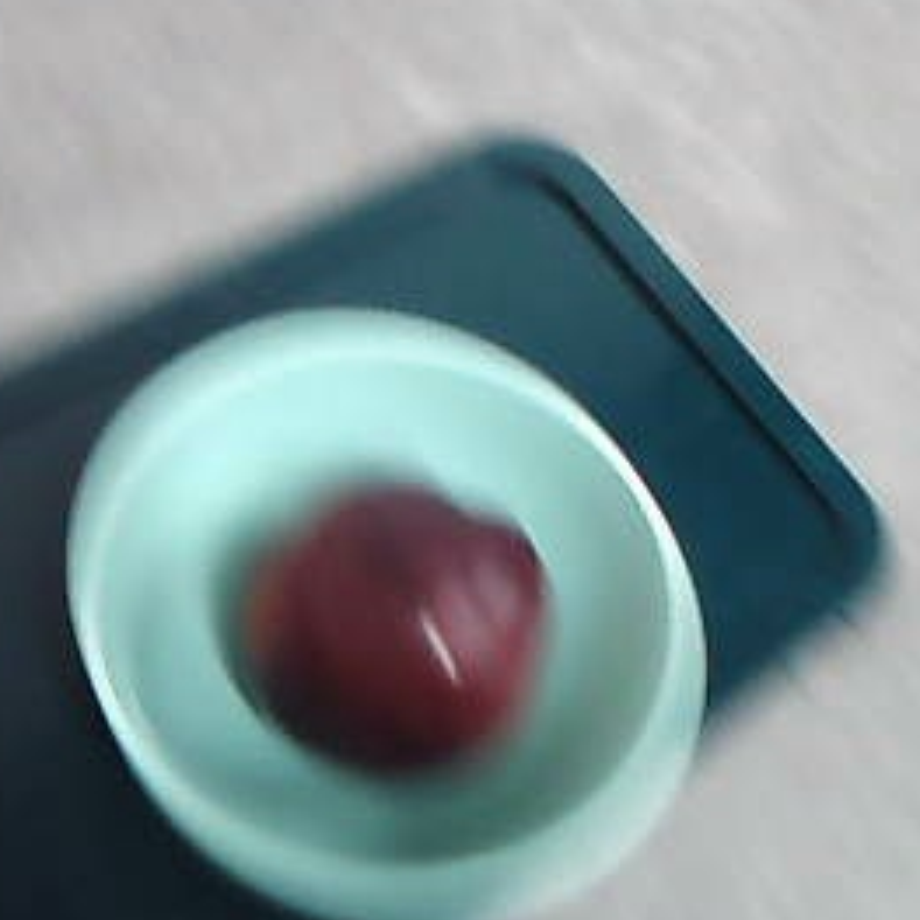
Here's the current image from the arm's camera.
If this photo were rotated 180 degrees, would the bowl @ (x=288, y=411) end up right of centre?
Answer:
Yes.
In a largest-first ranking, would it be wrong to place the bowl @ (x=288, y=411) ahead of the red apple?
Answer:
No.
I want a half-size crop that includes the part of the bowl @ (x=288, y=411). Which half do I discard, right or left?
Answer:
Right.
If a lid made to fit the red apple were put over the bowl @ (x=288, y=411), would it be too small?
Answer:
Yes.
